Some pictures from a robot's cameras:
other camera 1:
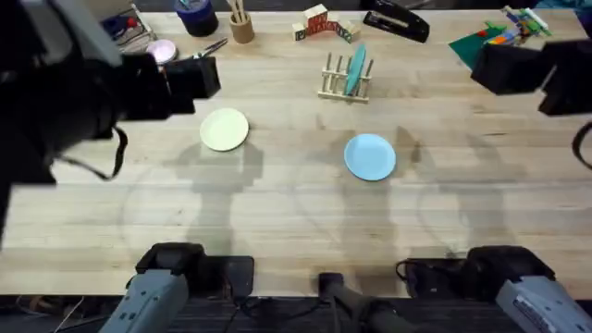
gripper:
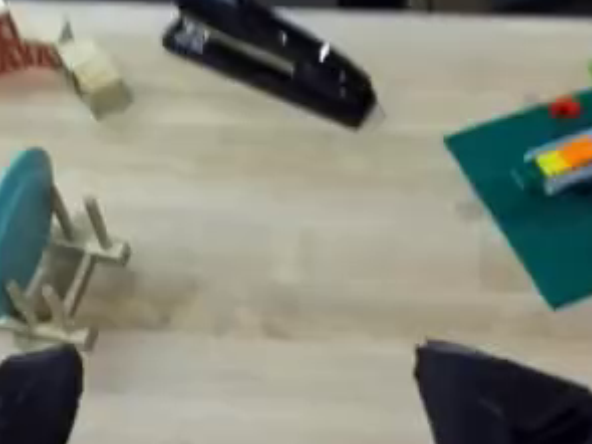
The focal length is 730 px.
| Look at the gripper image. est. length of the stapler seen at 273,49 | 0.168m |
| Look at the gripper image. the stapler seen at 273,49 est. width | 0.056m |
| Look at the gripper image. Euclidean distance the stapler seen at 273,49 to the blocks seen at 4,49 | 0.215m |
